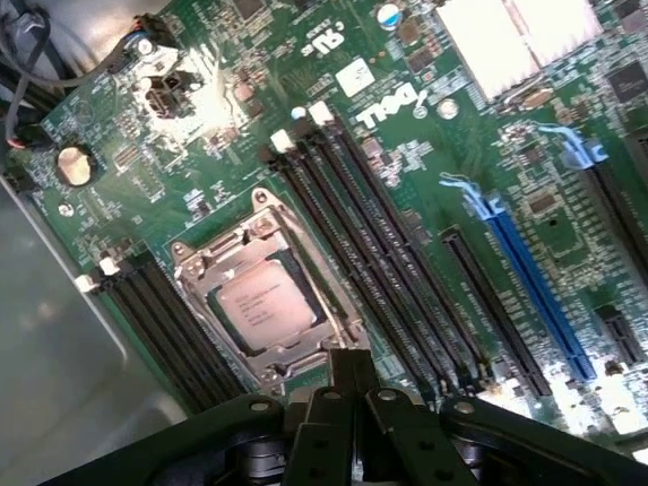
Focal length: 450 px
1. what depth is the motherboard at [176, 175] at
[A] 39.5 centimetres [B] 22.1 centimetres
B
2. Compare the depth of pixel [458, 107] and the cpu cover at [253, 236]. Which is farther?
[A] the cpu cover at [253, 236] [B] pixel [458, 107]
A
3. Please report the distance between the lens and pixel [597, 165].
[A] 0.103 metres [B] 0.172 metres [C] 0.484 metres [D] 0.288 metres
B
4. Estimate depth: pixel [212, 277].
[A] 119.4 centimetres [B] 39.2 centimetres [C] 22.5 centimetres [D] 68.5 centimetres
C
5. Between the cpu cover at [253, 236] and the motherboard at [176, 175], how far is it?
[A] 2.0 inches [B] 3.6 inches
A
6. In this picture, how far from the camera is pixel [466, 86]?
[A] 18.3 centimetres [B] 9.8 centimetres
A
